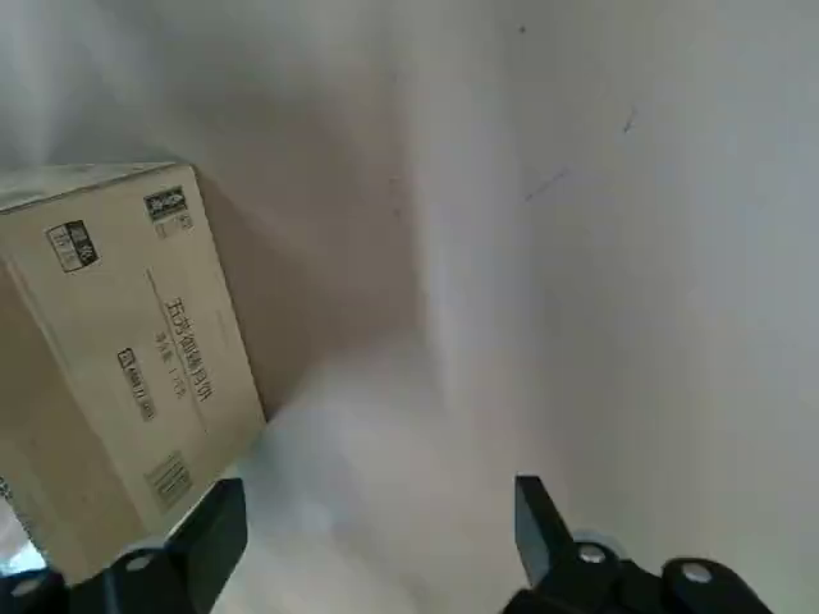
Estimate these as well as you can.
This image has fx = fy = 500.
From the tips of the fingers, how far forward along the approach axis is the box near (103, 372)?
It's 27.4 cm.

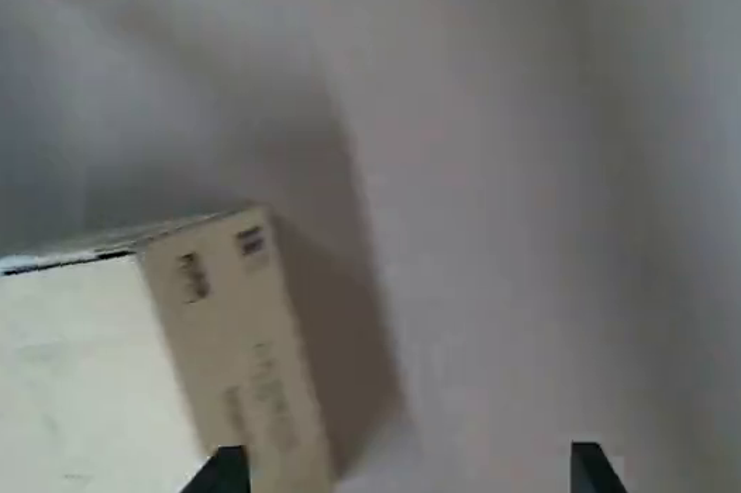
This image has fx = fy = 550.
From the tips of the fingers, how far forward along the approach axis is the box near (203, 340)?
It's 28.0 cm.

